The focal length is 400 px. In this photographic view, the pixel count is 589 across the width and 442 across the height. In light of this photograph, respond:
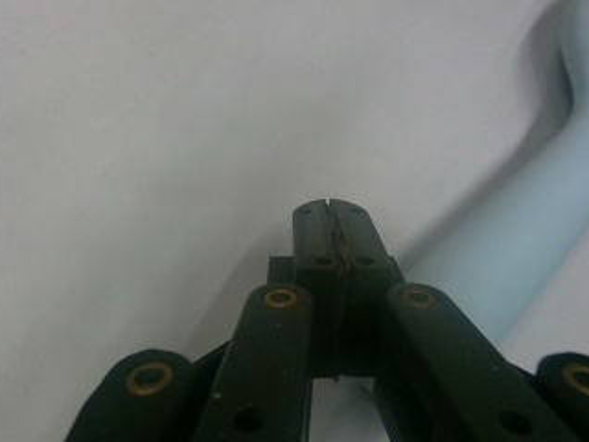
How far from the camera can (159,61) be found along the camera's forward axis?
5.86 inches

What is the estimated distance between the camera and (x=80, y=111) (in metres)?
0.146

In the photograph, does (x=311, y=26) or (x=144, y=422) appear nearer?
(x=144, y=422)

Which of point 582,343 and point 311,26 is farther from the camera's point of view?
point 311,26

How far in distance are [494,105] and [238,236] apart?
0.095 meters

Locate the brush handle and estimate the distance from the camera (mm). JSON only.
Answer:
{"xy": [532, 229], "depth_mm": 121}

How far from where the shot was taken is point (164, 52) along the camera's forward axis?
15.0 cm

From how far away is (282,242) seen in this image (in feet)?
0.410

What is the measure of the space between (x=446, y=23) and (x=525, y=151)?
5.5cm

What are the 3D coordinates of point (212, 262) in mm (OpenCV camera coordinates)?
(-26, 13, 126)

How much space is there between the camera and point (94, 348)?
0.398 ft

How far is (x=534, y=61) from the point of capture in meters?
0.137

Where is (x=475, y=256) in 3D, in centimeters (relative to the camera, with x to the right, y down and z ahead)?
(5.3, 1.0, 11.6)

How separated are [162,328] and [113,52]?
0.349 ft

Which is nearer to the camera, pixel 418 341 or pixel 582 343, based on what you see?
pixel 418 341

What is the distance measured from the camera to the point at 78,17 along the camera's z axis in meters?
0.158

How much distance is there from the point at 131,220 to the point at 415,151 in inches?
3.78

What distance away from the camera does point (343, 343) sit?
0.078 metres
